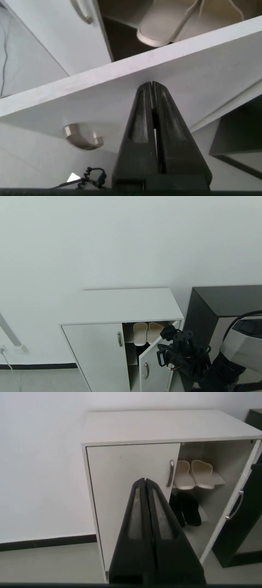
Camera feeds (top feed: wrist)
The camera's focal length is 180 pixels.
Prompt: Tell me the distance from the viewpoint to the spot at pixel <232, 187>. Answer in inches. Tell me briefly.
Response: Looks like 32.0 in.

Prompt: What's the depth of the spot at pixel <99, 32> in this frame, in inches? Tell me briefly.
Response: Estimated at 13.8 in.

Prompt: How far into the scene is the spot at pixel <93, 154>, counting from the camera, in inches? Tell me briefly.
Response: It's about 36.7 in away.

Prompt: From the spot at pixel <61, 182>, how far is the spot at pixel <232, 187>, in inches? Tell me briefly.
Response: That's roughly 32.4 in.

